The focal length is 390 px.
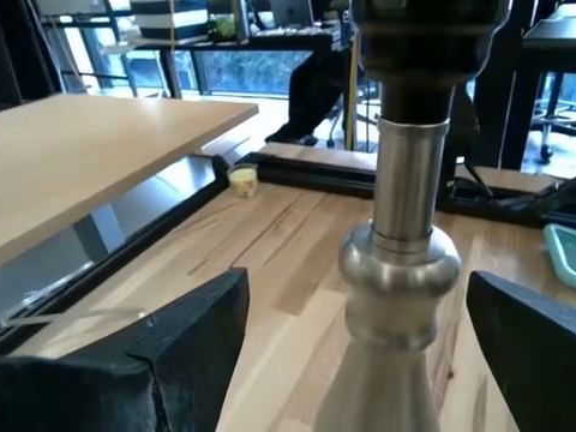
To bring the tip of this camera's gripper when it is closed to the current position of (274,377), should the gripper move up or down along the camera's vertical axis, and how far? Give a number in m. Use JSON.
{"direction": "down", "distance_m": 0.143}

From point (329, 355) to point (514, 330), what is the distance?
1.139 ft

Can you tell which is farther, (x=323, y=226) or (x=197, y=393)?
(x=323, y=226)

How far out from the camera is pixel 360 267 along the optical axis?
0.106 m

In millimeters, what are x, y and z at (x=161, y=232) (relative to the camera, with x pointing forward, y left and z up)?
(632, 200, -26)

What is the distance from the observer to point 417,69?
7.8cm

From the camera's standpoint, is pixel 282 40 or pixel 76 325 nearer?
pixel 76 325

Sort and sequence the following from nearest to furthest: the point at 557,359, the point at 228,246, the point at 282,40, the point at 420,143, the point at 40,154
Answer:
the point at 557,359, the point at 420,143, the point at 228,246, the point at 40,154, the point at 282,40

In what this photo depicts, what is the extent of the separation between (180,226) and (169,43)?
1.664 meters

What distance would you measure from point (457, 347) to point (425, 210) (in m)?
0.352

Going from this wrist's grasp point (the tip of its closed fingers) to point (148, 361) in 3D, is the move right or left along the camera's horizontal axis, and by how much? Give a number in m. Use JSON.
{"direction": "left", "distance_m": 0.039}

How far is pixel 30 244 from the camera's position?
0.515m

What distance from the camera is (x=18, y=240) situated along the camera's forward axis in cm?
50.4

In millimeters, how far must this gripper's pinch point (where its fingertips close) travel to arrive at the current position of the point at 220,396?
44

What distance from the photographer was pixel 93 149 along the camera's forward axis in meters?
0.764

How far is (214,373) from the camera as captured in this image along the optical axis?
0.275 ft

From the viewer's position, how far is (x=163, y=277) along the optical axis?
1.785 feet

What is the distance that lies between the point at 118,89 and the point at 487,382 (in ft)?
12.132

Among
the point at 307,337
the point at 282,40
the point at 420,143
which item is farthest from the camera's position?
the point at 282,40

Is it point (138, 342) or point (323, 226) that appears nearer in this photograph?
point (138, 342)

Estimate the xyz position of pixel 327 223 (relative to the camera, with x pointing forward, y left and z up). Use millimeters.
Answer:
(615, -62, -12)

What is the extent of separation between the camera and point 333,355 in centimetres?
40.3

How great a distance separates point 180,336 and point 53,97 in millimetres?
1320

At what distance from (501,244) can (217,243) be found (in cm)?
41.0

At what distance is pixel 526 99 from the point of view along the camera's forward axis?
765 millimetres

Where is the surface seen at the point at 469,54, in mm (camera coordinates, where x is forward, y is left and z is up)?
(77, -37, 33)

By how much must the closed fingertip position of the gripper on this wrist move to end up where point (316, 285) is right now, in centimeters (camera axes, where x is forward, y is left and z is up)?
(39.0, -2.0, -6.9)
